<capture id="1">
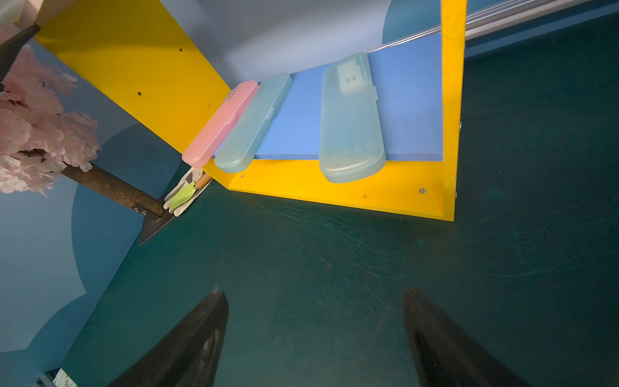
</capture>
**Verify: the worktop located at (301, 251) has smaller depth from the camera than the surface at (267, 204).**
yes

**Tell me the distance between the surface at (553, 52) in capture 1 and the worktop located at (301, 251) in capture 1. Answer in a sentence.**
Measured in 3D, the distance from the surface at (553, 52) in capture 1 to the worktop located at (301, 251) in capture 1 is 54.6 cm.

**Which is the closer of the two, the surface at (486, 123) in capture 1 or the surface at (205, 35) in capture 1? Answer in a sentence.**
When the surface at (486, 123) in capture 1 and the surface at (205, 35) in capture 1 are compared by distance to the camera, the closer is the surface at (486, 123) in capture 1.

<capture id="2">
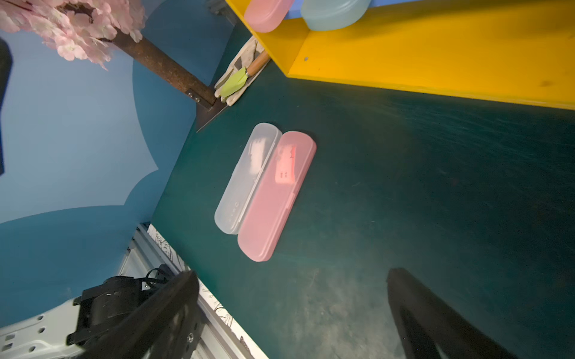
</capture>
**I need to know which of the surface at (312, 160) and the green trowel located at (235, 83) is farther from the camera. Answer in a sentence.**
From the camera's viewpoint, the farther of the surface at (312, 160) and the green trowel located at (235, 83) is the green trowel located at (235, 83).

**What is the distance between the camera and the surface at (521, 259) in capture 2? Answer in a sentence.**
Along the camera's viewing axis, the surface at (521, 259) in capture 2 is 18.8 cm out.

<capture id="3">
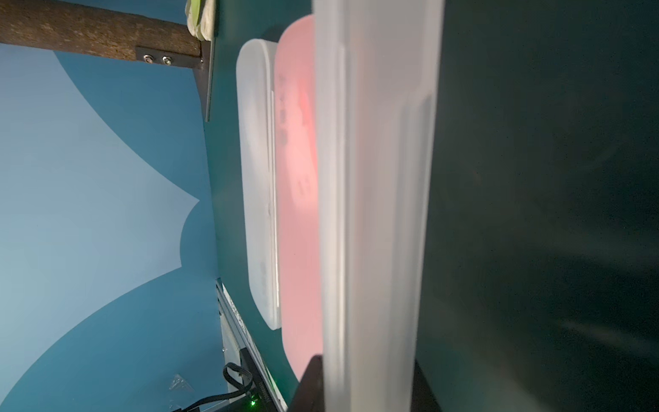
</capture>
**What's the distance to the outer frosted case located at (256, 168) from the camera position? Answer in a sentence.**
The camera's distance to the outer frosted case located at (256, 168) comes out to 22.6 cm.

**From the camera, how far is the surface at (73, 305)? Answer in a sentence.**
The z-distance from the camera to the surface at (73, 305) is 51.0 cm.

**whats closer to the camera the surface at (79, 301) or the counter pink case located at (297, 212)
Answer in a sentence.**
In the comparison between the surface at (79, 301) and the counter pink case located at (297, 212), the closer to the camera is the counter pink case located at (297, 212).

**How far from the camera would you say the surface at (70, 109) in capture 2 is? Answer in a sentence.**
The range from the camera to the surface at (70, 109) in capture 2 is 45.4 cm.

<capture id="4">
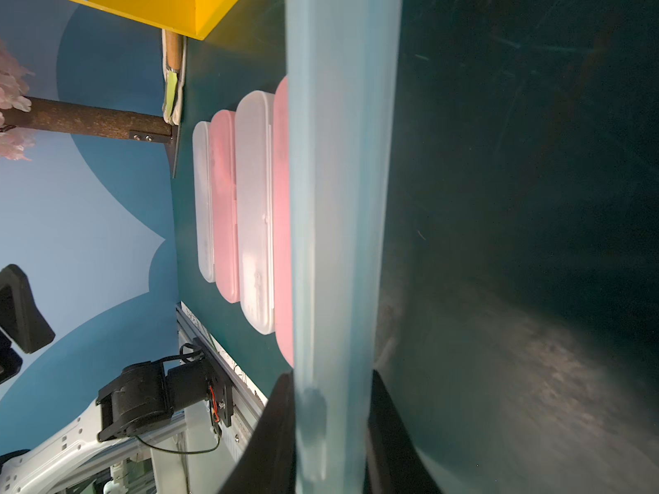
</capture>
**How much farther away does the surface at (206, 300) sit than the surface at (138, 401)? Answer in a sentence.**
Seen from the camera, the surface at (206, 300) lies further off than the surface at (138, 401) by about 9.0 cm.

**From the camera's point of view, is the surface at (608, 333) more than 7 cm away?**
yes

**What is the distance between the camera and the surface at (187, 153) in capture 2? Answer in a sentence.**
The distance from the camera to the surface at (187, 153) in capture 2 is 60.6 cm.

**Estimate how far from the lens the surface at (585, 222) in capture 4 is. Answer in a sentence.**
The surface at (585, 222) in capture 4 appears at a camera distance of 10.1 cm.

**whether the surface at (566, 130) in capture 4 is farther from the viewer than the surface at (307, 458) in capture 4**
yes

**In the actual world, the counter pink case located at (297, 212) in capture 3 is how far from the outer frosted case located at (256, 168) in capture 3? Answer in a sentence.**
The direct distance between the counter pink case located at (297, 212) in capture 3 and the outer frosted case located at (256, 168) in capture 3 works out to 7.1 cm.

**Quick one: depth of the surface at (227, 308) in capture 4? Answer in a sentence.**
The distance from the camera to the surface at (227, 308) in capture 4 is 39.3 cm.

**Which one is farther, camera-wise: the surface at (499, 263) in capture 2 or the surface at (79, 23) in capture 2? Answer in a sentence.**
Between the surface at (499, 263) in capture 2 and the surface at (79, 23) in capture 2, the one lying at greater depth is the surface at (79, 23) in capture 2.

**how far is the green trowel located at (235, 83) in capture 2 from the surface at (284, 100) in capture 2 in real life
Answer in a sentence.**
The straight-line distance between the surface at (284, 100) in capture 2 and the green trowel located at (235, 83) in capture 2 is 18.4 cm.

